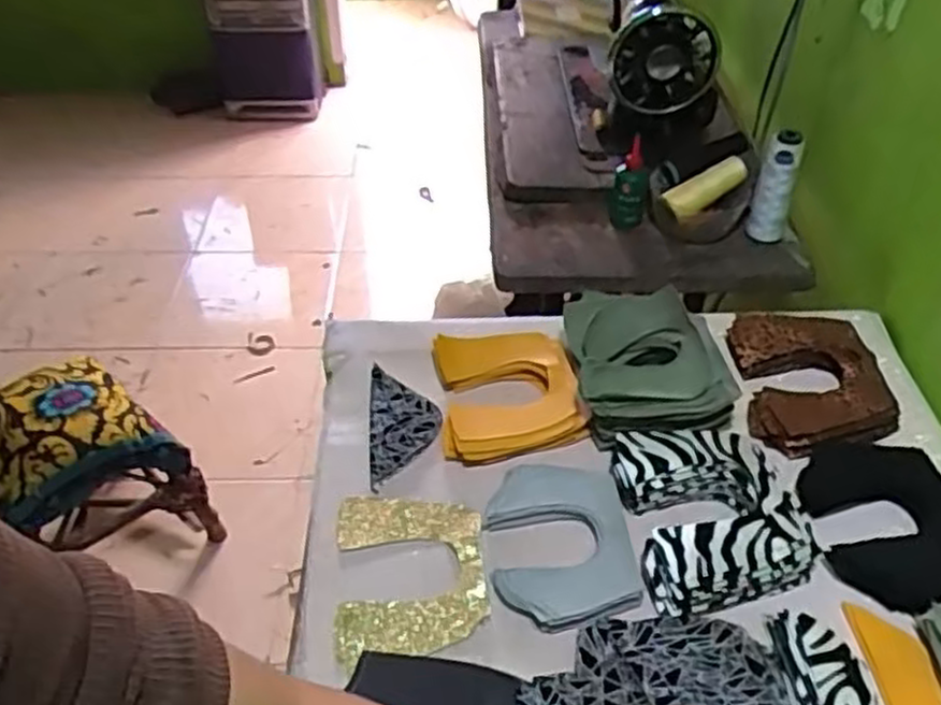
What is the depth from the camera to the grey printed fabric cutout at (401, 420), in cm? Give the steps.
Edges: (376, 364), (376, 491)
Real size parallel to the image plane ≈ 12.5 cm
Size in pixels = 491 − 364 = 127 px
Focal length ≈ 830 px
Distance = focal length × real size / size in pixels = 830 × 12.5 / 127 = 81.7 cm
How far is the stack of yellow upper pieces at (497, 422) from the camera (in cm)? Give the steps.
Edges: (443, 419), (587, 419)
Real size parallel to the image plane ≈ 14.3 cm
Size in pixels = 587 − 443 = 144 px
Distance = focal length × real size / size in pixels = 830 × 14.3 / 144 = 82.4 cm
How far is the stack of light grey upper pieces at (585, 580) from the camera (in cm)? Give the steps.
Edges: (553, 465), (553, 631)
Real size parallel to the image plane ≈ 14.0 cm
Size in pixels = 631 − 465 = 166 px
Distance = focal length × real size / size in pixels = 830 × 14.0 / 166 = 70.0 cm
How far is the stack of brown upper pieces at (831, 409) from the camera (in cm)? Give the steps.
Edges: (747, 407), (899, 408)
Real size parallel to the image plane ≈ 15.3 cm
Size in pixels = √((899 − 747)² + (408 − 407)²) = 152 px
Distance = focal length × real size / size in pixels = 830 × 15.3 / 152 = 83.5 cm
